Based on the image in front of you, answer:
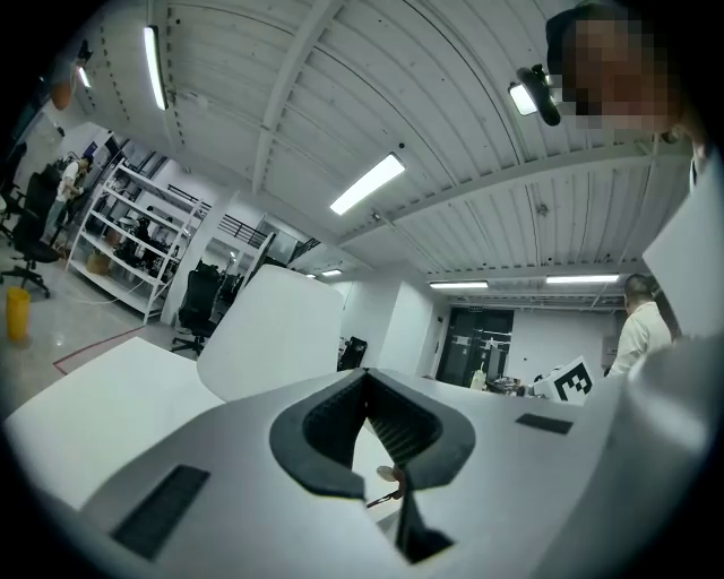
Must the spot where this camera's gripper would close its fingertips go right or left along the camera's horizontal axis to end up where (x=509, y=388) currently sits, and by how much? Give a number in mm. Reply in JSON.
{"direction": "right", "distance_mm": 1148}

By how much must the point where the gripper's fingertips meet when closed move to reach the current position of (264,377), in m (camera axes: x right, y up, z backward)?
(-0.115, -0.043, -0.047)

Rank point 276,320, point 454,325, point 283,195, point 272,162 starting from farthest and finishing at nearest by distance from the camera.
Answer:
point 454,325 > point 283,195 > point 272,162 > point 276,320

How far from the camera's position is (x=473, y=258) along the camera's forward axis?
2.795 metres

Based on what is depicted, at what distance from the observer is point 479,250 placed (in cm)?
254.0

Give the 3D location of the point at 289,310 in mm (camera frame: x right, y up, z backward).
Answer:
(-91, -28, -200)

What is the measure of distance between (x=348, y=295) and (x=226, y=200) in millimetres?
3619

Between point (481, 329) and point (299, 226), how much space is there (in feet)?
16.222

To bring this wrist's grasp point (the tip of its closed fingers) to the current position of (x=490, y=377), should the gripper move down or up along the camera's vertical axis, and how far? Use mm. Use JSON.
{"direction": "down", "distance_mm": 833}

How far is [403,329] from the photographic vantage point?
359.4 cm

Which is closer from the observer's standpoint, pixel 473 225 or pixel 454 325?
pixel 473 225

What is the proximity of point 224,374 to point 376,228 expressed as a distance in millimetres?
2815

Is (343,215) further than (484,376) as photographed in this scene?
Yes

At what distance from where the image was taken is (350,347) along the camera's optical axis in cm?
373.9

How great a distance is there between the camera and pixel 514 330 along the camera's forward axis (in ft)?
10.492

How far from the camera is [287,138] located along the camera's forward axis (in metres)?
1.650

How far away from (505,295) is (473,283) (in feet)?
4.098

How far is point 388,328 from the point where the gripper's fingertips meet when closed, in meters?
3.365

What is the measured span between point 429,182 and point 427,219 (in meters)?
0.689

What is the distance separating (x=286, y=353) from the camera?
0.181 meters

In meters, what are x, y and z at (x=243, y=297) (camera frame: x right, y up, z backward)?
(-0.159, -0.014, -0.201)

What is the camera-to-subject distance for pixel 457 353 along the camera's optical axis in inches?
158.27

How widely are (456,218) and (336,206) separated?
167.4cm

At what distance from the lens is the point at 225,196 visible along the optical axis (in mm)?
2362

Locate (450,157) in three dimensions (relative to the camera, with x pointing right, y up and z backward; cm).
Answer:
(89.6, 133.1, -137.8)

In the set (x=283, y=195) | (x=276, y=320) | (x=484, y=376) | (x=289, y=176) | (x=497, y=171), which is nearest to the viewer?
(x=276, y=320)

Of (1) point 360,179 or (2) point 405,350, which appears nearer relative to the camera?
(1) point 360,179
